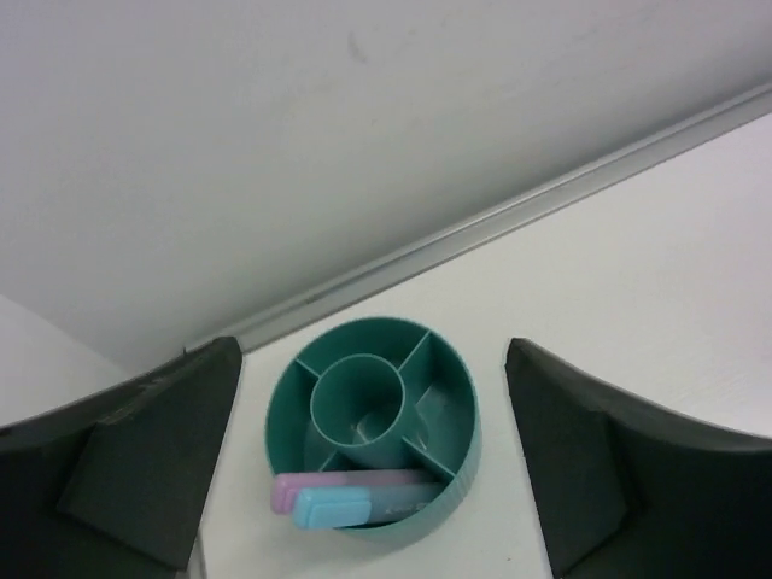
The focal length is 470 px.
lateral correction for the pink marker = left
the blue cap L/R = left
